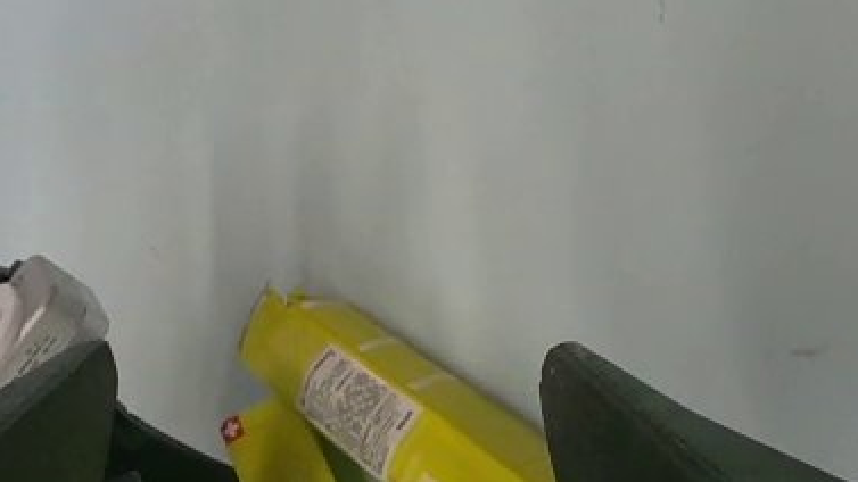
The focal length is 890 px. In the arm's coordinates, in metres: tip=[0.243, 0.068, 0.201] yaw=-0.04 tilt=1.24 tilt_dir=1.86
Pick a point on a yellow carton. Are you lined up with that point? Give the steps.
Yellow carton: pixel (472, 467)
Where the gripper would land if it went straight down: (728, 401)
Offset right in the image ~ -0.075 m
Offset up in the image ~ -0.020 m
Image right, in the arm's axes = (cos(yaw), sin(yaw)) = (cos(-0.04), sin(-0.04)) = (0.999, -0.040)
Image up, in the arm's axes = (-sin(yaw), cos(yaw)) = (0.040, 0.999)
Move = offset right * image right + offset up * image up = -0.075 * (0.999, -0.040) + (-0.020) * (0.040, 0.999) = (-0.076, -0.017) m
New position = tip + move = (0.243, 0.068) + (-0.076, -0.017) = (0.167, 0.051) m
Length of the move = sqrt((-0.076)**2 + (-0.017)**2) = 0.078 m
Lined up (within 0.02 m)? 0.078 >= 0.02, so no
